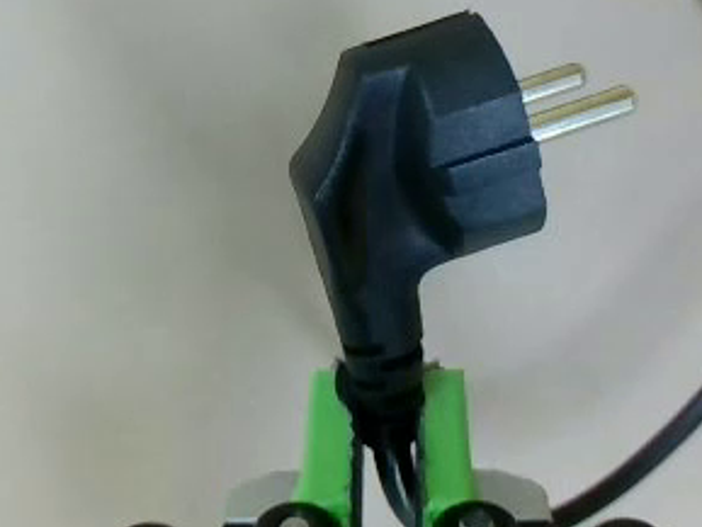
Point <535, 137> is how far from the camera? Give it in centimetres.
12.8 centimetres
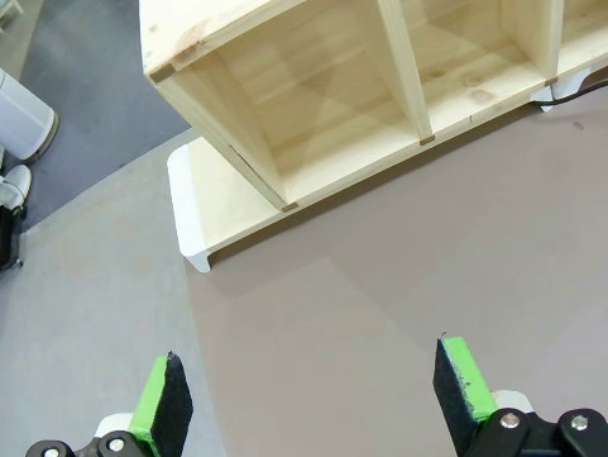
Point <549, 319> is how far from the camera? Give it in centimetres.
46.9 centimetres
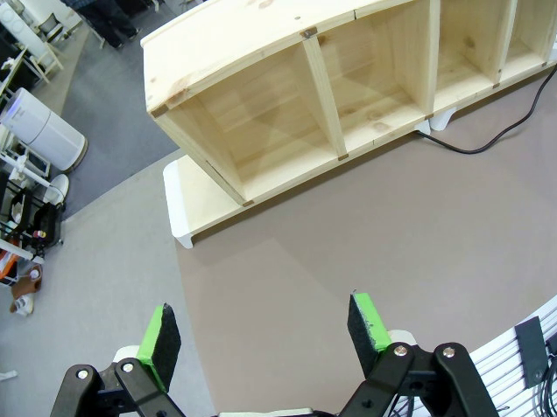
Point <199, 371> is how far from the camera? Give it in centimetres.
127.1 centimetres
